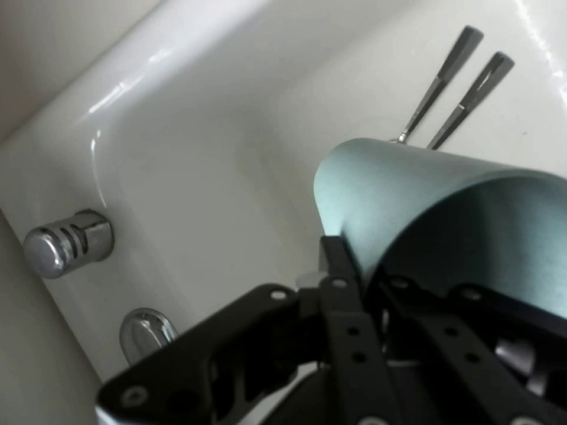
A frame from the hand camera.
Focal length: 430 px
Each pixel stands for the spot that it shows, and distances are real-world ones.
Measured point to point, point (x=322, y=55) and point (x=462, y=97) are 14.5 cm apart.
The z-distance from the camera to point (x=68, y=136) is 36.0 cm.
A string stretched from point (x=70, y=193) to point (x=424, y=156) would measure 31.7 cm.
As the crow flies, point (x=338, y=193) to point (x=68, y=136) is 27.3 cm.
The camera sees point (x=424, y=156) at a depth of 16.4 cm.
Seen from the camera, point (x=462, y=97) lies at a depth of 43.9 cm.
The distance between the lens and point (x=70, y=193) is 37.2 cm.
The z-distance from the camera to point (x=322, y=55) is 44.6 cm.
